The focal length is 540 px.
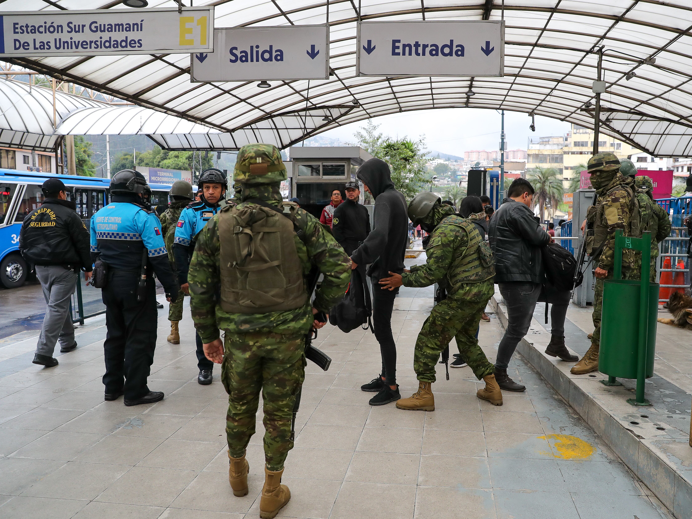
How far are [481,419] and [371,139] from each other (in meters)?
26.0

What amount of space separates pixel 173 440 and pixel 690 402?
3663mm

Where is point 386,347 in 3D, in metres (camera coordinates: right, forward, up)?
(0.33, 4.34, -0.71)

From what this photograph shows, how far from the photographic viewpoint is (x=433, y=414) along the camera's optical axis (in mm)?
4152

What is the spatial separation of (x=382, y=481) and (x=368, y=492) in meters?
0.15

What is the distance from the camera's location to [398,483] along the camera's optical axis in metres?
3.05

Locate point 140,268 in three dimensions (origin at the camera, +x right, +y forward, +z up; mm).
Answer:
(-1663, 4332, -76)

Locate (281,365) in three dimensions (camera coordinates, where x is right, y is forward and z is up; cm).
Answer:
(-33, 269, -54)

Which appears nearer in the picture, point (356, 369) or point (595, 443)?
point (595, 443)

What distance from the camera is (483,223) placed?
24.1 feet

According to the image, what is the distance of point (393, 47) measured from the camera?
6.41 metres

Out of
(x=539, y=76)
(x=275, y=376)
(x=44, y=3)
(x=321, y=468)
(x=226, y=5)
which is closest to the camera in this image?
(x=275, y=376)

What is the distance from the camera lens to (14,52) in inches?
235

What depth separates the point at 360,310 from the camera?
164 inches

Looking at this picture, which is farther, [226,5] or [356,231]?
[226,5]

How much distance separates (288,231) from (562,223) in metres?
9.49

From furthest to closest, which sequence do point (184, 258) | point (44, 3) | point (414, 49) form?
point (44, 3), point (414, 49), point (184, 258)

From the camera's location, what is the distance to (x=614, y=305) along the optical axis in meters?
3.77

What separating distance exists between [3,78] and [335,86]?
24790 mm

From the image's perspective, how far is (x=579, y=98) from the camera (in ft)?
62.5

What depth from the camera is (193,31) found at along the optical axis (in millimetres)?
5734

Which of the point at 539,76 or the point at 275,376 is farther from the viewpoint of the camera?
the point at 539,76

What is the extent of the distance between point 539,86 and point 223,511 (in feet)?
61.4
